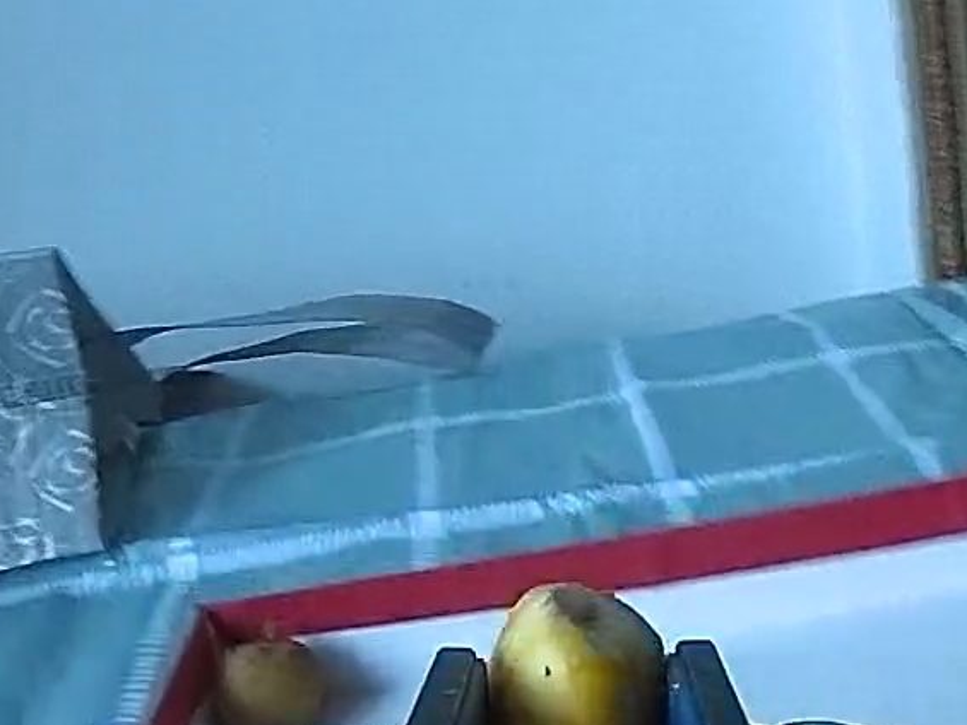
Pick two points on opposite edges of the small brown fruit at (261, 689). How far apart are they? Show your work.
Actual span ~ 3.1 cm
Endpoints: (218, 689), (331, 689)
Apparent span = 331 - 218 = 113 px
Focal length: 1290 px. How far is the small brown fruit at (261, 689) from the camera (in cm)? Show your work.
Depth = focal length * actual span / apparent span = 1290 * 3.1 / 113 = 35.4 cm
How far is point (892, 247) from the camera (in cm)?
73.4
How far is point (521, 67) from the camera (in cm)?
72.7
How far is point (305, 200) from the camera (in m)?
0.735
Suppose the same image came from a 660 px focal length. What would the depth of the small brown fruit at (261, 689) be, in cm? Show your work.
Depth = focal length * actual span / apparent span = 660 * 3.1 / 113 = 18.1 cm
